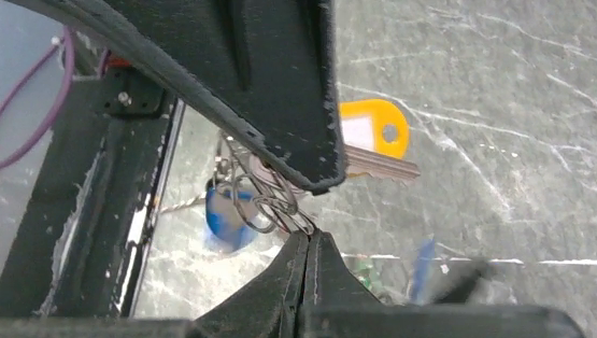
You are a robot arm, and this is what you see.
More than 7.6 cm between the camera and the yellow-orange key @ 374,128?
yes
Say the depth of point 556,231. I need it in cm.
about 37.1 cm
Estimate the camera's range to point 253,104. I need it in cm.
about 11.9 cm
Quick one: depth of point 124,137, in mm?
about 482 mm
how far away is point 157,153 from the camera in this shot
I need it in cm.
about 46.7 cm
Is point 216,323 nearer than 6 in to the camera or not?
yes
